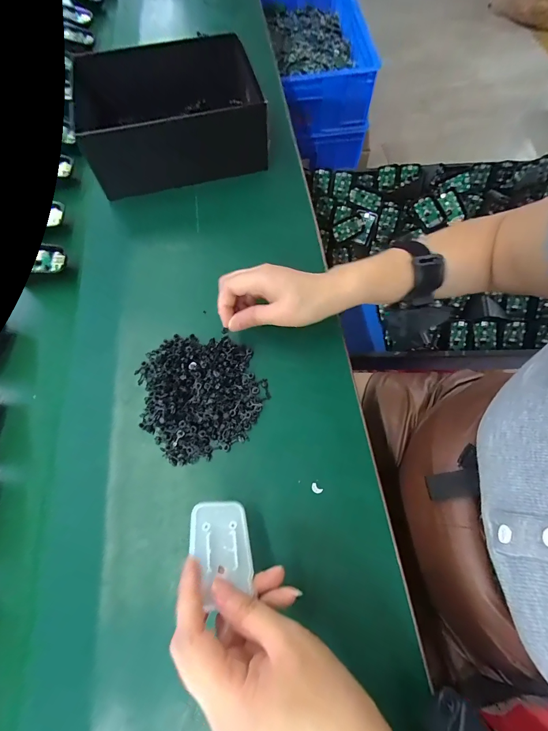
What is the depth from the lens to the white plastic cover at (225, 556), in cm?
24.0
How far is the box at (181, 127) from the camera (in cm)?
44.8
